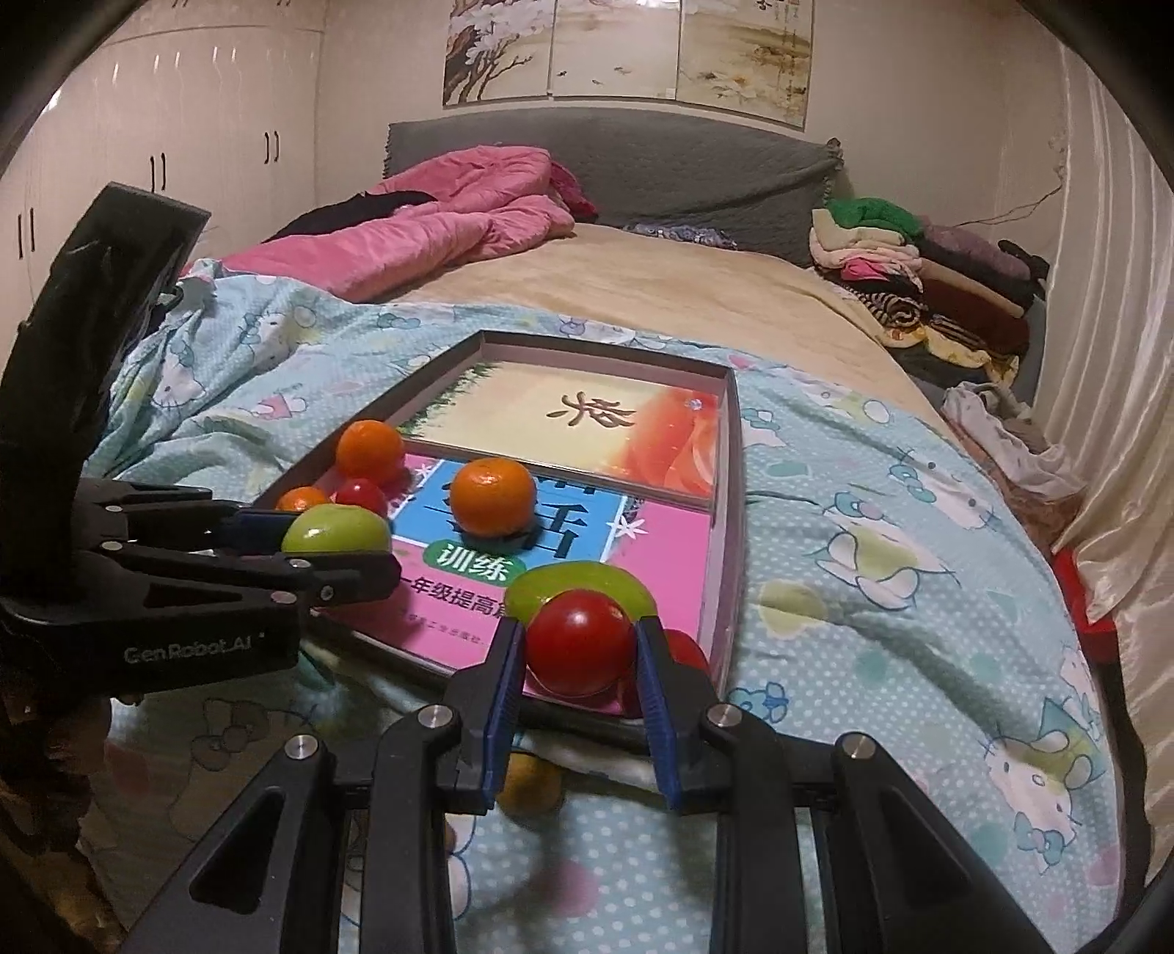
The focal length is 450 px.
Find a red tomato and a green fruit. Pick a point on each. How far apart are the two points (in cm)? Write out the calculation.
Red tomato: at (580, 641), depth ~ 10.8 cm
Green fruit: at (328, 528), depth ~ 15.0 cm
Difference in the image plane ~ 9.8 cm
Depth difference = 15.0 - 10.8 = 4.2 cm
Distance = sqrt(difference in the image plane**2 + depth difference**2) = sqrt(9.8**2 + 4.2**2) = 10.7 cm
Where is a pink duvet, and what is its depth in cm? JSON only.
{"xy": [360, 253], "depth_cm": 54.0}
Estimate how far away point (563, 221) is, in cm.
118.7
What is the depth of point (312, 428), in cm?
26.0
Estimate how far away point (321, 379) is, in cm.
33.7
